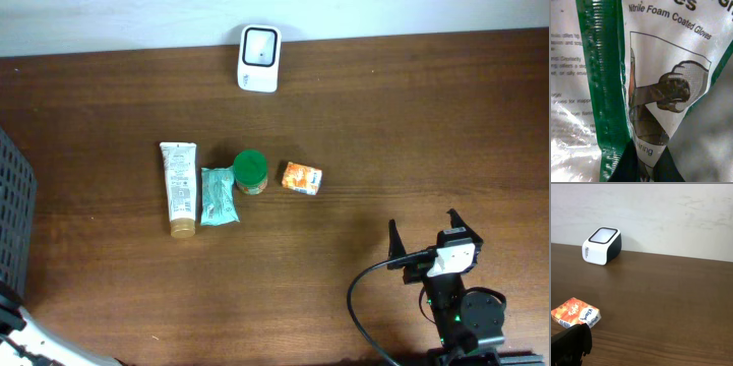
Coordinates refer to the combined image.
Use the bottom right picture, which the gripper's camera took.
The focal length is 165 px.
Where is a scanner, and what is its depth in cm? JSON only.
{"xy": [601, 245], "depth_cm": 50.2}
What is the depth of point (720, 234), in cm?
57.1
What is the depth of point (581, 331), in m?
0.090
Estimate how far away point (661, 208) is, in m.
0.550
